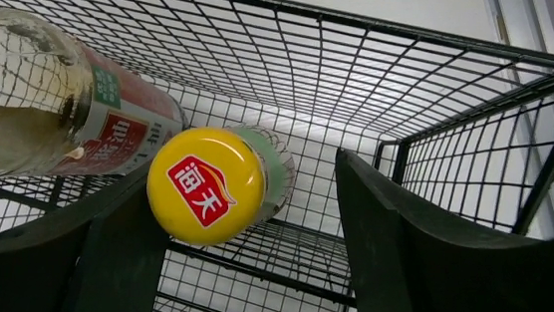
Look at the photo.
[INFO] the yellow cap at pixel (205, 179) horizontal side vs hand: Left
[INFO] measured depth of the yellow cap at pixel (205, 179): 11 cm
